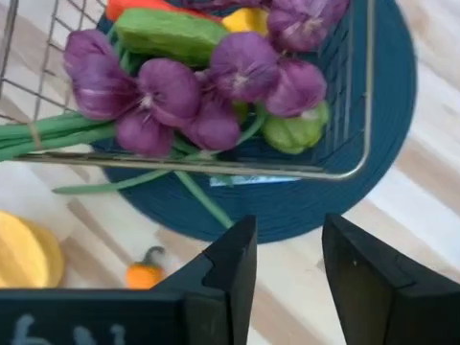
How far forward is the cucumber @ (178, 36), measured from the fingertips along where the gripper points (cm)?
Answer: 21.9
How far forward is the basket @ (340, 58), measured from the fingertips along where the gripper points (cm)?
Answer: 28.0
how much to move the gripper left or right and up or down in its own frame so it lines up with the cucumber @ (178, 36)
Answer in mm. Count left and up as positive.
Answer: (+85, +74)
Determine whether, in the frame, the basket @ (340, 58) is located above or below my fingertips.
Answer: Above.
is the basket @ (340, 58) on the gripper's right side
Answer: Yes.
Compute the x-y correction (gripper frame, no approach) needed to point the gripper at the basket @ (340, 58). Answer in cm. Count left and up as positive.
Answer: (-8.2, +5.4)
